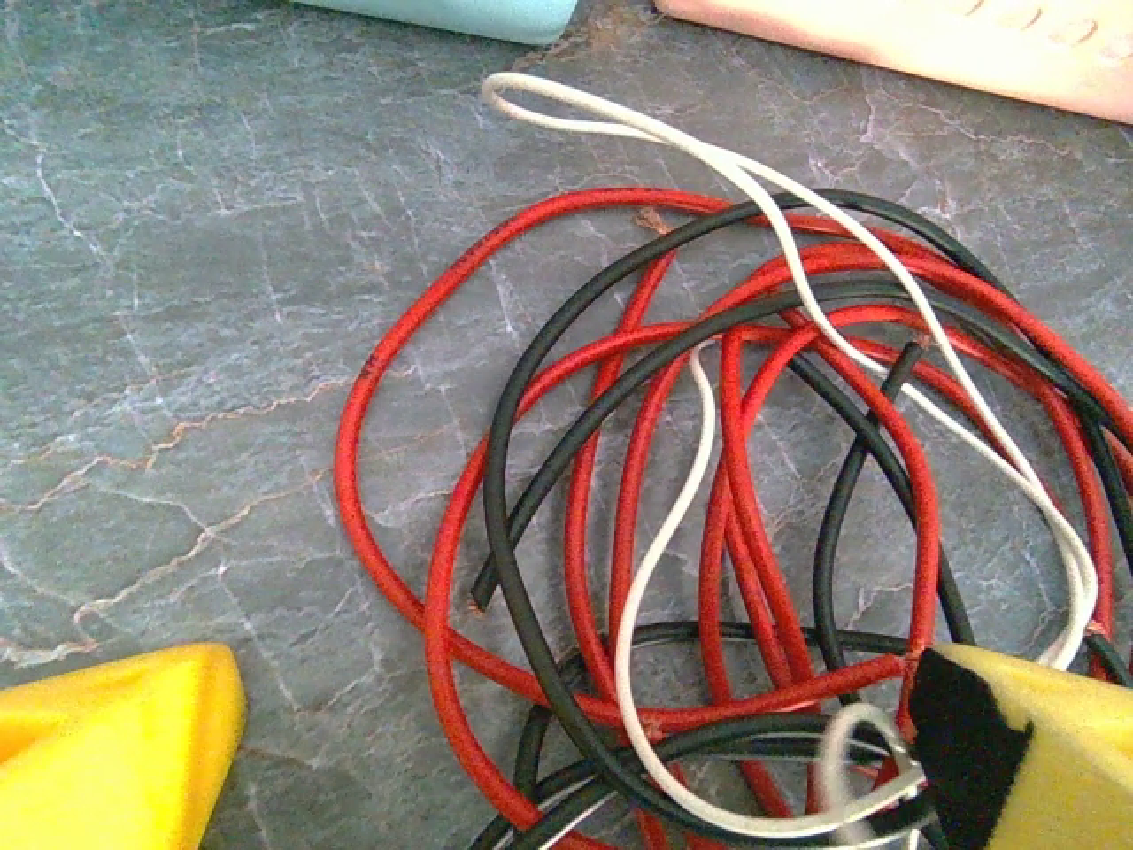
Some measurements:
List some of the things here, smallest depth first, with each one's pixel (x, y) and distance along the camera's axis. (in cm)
1. black cable: [576, 725]; 9.5 cm
2. black cable: [776, 735]; 10.1 cm
3. black cable: [572, 668]; 10.8 cm
4. red cable: [733, 521]; 11.8 cm
5. black cable: [868, 441]; 12.6 cm
6. black cable: [1105, 464]; 14.4 cm
7. red cable: [1125, 457]; 14.4 cm

